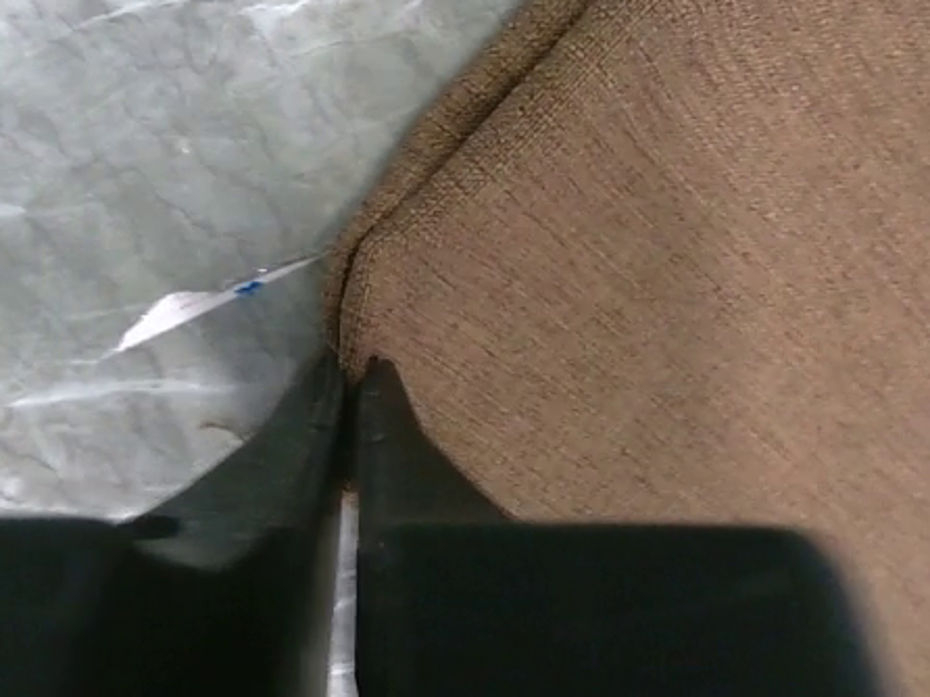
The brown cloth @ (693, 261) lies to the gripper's right.
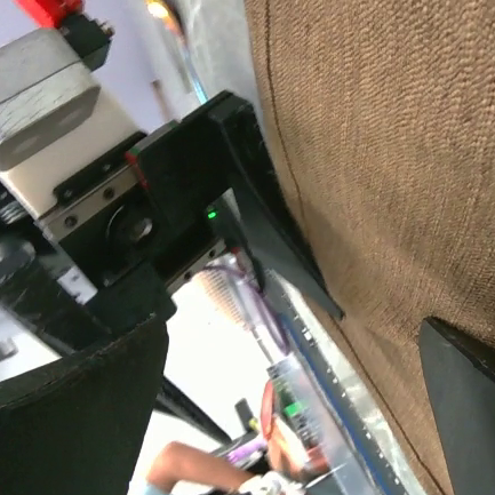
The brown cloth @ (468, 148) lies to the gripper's right.
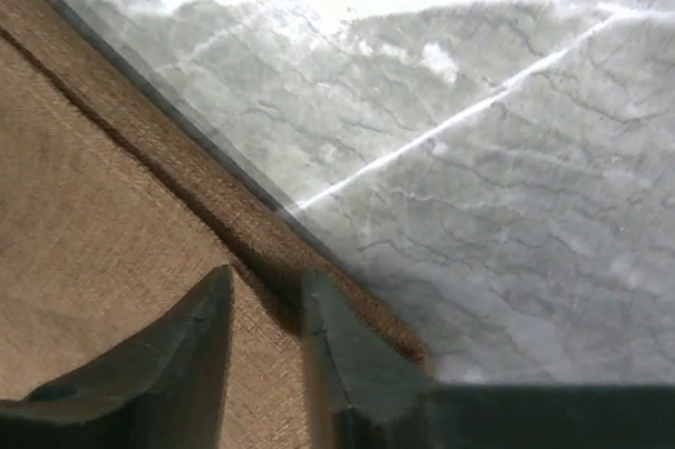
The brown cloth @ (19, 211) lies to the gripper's left.
